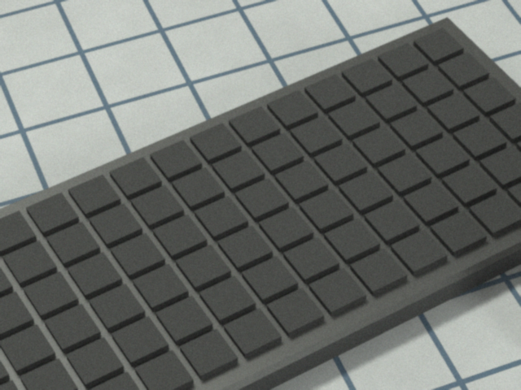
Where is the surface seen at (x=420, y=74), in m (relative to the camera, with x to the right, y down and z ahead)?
(0.070, -0.053, 0.699)

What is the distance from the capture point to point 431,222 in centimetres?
64.3

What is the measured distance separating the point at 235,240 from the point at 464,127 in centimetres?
11.5

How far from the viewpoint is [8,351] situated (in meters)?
0.602

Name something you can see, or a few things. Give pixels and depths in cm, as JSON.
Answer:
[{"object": "keyboard", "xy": [270, 228], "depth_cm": 64.0}]

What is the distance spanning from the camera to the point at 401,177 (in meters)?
0.658

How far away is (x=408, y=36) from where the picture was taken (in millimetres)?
721

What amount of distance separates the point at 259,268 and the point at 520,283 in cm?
10.5

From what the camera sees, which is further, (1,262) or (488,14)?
(488,14)

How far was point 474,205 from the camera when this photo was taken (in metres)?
0.650

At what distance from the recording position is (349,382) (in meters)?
0.609

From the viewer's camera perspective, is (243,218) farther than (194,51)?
No

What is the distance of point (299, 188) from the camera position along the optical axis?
0.655 metres

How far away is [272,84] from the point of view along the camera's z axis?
2.369ft

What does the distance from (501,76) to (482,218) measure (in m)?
0.088

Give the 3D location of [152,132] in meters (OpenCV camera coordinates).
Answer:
(-0.047, -0.027, 0.703)

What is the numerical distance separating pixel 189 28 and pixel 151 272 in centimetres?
16.4
